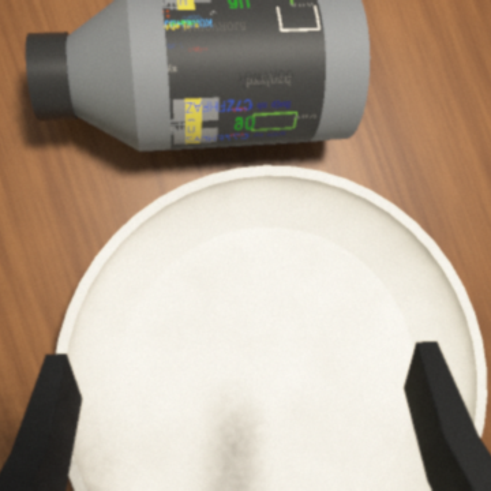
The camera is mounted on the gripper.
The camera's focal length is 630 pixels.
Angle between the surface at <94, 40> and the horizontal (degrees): 36 deg
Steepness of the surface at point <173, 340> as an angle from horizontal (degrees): 0 deg
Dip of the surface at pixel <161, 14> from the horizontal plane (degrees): 22 deg
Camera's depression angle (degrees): 81 deg
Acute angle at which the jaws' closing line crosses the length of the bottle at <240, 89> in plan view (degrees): 3 deg
